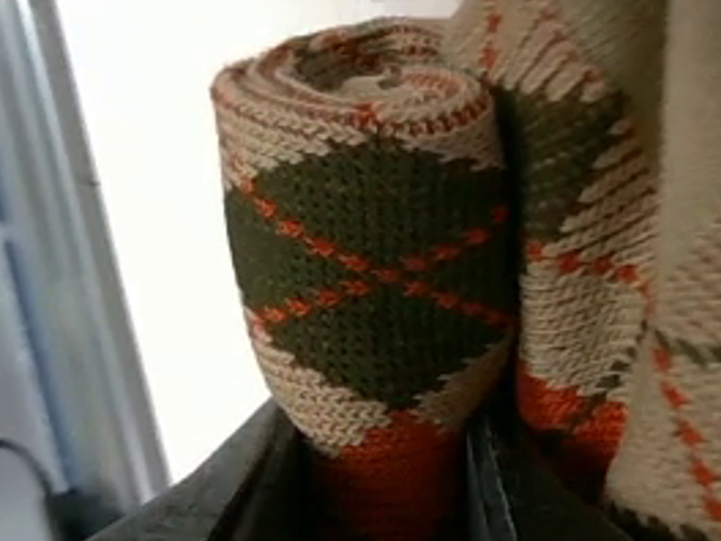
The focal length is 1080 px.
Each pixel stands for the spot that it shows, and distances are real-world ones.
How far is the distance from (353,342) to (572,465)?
0.097 ft

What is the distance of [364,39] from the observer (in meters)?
0.127

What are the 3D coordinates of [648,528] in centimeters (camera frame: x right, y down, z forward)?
(2.9, 2.6, 10.5)

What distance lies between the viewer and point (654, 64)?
0.099 m

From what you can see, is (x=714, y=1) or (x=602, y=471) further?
(x=602, y=471)

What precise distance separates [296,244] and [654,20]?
0.043m

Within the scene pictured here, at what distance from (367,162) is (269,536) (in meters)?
0.038

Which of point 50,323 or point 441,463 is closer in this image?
point 441,463

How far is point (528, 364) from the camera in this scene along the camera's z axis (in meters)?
0.122

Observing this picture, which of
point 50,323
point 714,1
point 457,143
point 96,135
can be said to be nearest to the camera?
point 714,1

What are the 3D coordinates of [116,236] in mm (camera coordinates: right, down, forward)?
(-60, -8, 270)

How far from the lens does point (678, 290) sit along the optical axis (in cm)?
9.5

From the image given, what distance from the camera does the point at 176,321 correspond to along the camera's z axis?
25.1 cm

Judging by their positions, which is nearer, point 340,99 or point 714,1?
point 714,1

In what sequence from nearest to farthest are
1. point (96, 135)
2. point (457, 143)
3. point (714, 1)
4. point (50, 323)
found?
point (714, 1)
point (457, 143)
point (96, 135)
point (50, 323)

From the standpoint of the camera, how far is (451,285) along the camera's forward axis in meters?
0.115

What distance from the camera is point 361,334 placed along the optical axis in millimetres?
117

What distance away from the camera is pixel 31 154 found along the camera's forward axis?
30.5cm

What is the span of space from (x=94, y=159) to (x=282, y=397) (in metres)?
0.157

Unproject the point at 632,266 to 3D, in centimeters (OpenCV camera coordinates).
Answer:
(2.8, 0.0, 11.0)

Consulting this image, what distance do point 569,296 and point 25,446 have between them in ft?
1.054

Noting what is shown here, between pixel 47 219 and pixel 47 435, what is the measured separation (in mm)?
84

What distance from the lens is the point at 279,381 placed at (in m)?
0.127
